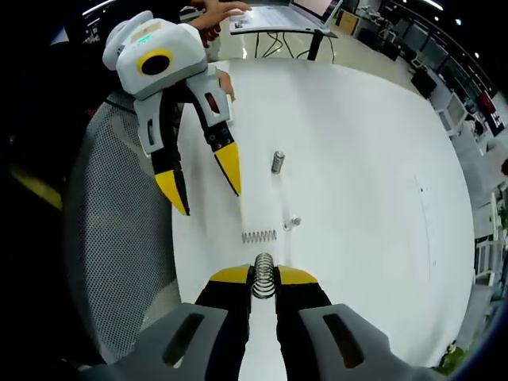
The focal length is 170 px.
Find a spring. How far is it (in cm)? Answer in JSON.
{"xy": [255, 237], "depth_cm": 25.4}
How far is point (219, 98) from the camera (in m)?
0.134
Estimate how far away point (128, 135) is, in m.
0.200
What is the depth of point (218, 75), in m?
0.142
